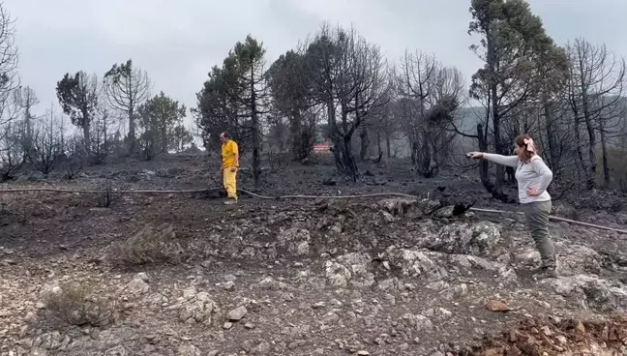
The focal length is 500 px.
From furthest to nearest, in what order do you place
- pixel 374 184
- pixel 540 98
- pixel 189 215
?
pixel 374 184 → pixel 540 98 → pixel 189 215

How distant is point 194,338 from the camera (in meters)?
4.48

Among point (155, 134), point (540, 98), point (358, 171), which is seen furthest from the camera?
point (155, 134)

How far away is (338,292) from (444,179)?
37.7 feet

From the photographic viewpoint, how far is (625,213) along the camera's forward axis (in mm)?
9648

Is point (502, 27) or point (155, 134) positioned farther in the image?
point (155, 134)

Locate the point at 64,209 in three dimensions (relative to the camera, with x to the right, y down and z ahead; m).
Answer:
(-4.19, 0.53, 8.34)

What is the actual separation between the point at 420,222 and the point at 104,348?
4.60 m

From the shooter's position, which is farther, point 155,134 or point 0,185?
point 155,134

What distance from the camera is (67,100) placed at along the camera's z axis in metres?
25.1

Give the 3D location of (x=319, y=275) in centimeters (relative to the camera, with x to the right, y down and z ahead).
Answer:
(7, 113, 576)

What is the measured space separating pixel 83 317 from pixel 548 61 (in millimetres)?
12089

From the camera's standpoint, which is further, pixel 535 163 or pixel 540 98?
pixel 540 98

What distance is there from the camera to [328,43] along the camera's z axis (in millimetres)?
14406

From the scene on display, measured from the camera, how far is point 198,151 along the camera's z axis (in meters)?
27.6

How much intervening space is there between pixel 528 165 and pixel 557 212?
11.1 feet

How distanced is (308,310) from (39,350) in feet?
7.95

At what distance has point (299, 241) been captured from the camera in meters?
6.63

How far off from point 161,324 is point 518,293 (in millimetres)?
3680

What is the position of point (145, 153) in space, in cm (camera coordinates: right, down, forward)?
(-761, -112, 2245)

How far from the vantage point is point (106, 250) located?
6332mm

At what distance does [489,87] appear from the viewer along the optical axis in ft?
35.2

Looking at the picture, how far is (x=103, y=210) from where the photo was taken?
829 centimetres
